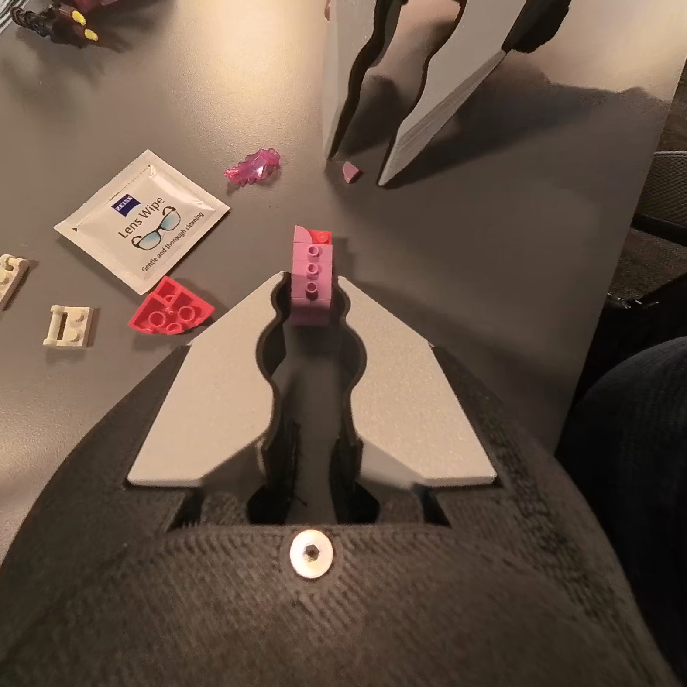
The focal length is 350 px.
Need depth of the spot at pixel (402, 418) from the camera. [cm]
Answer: 7.8 centimetres.
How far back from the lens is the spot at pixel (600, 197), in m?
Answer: 0.185 metres.
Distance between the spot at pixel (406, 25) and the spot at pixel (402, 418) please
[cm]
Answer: 23.2 centimetres.
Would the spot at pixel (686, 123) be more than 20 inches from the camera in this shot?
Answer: Yep.
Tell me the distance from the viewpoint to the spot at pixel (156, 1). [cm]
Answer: 17.0 centimetres.
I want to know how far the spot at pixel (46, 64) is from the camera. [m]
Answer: 0.153 metres.
